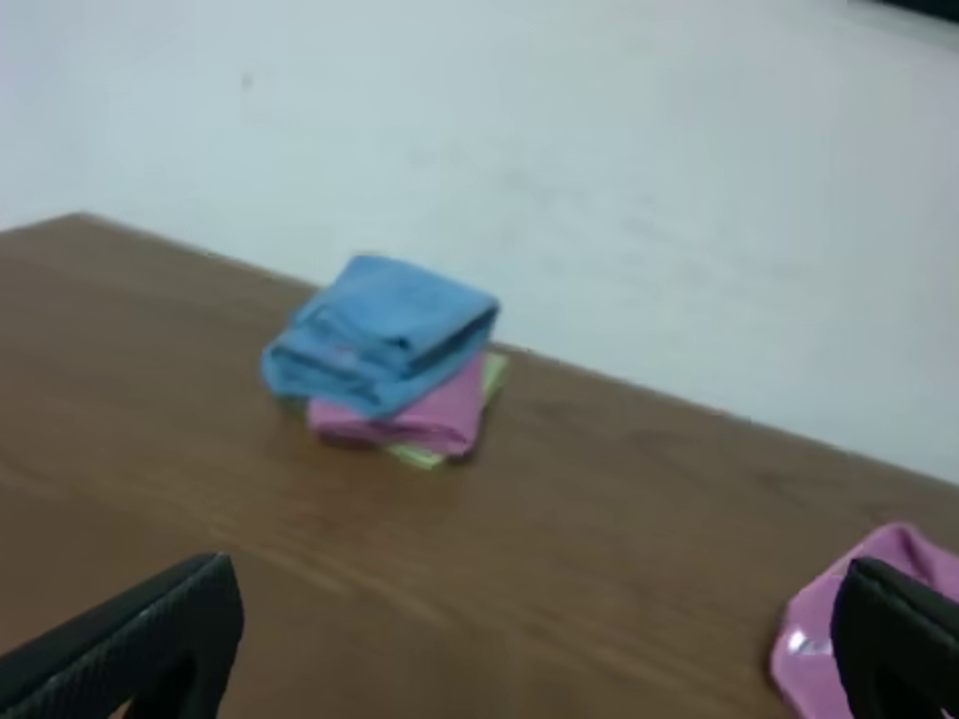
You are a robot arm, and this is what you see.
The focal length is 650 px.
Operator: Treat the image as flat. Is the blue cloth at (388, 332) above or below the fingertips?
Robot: above
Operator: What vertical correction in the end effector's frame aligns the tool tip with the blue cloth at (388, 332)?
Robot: down: 10.0 cm
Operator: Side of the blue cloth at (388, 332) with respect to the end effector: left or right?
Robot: left
